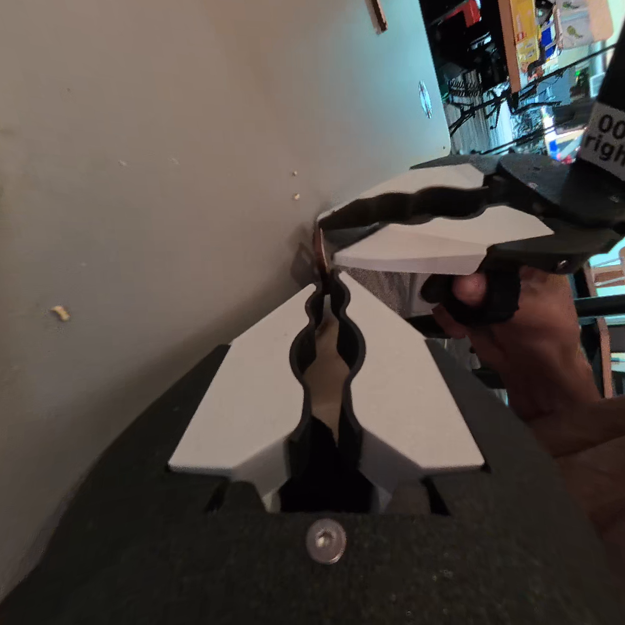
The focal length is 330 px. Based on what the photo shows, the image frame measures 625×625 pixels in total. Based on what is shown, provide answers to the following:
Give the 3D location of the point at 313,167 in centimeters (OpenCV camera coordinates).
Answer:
(0.1, -7.3, 16.5)

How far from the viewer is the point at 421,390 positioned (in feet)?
0.259

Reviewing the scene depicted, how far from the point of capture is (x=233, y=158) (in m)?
0.125

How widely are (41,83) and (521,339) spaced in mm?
259

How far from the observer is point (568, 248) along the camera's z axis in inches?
5.39

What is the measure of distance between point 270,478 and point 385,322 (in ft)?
0.187

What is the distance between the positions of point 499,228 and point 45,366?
0.166 metres

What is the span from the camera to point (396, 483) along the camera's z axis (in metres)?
0.068

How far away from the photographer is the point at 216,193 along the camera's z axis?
11.7 centimetres

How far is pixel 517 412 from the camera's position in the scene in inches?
10.71

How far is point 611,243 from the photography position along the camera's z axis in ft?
0.474

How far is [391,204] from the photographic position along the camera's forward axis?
0.163 m

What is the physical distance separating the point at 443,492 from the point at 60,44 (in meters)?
0.135

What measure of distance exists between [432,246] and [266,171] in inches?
3.01

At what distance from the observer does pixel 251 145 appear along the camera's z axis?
0.438 ft

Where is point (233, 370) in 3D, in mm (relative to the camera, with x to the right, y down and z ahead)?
(-20, 15, 88)

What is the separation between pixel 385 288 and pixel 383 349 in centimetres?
13.4

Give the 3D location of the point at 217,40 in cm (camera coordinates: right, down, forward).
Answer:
(-3.5, -10.2, 12.5)
